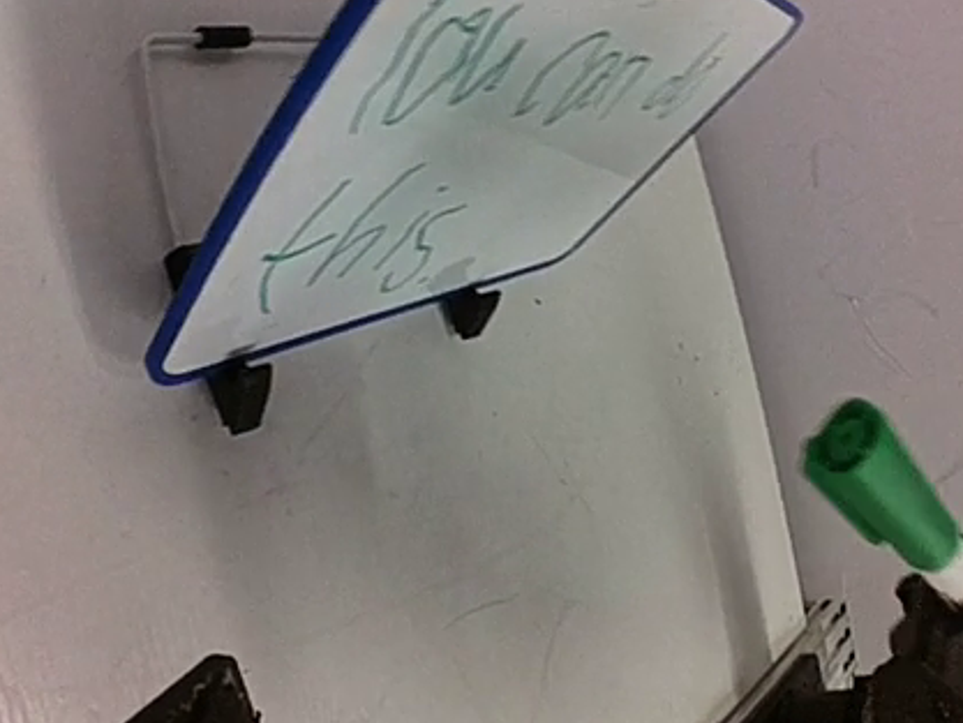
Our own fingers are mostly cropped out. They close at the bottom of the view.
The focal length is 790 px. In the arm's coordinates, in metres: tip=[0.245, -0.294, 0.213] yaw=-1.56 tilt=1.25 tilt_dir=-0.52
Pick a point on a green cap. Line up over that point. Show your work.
Green cap: pixel (883, 483)
Spot straight below the gripper: (27, 641)
Gap right in the image ≈ 0.013 m
Gap up in the image ≈ 0.026 m
Image right, in the arm's axes = (cos(yaw), sin(yaw)) = (cos(-1.56), sin(-1.56)) = (0.011, -1.000)
Image up, in the arm's axes = (-sin(yaw), cos(yaw)) = (1.000, 0.011)
Move = gap right × image right + gap up × image up = 0.013 × (0.011, -1.000) + 0.026 × (1.000, 0.011) = (0.026, -0.013) m
Target = tip + move = (0.245, -0.294) + (0.026, -0.013) = (0.271, -0.307) m
Length of the move = √(0.026² + (-0.013)²) = 0.029 m
Lined up already (within 0.02 m)? 0.029 ≥ 0.02, so no
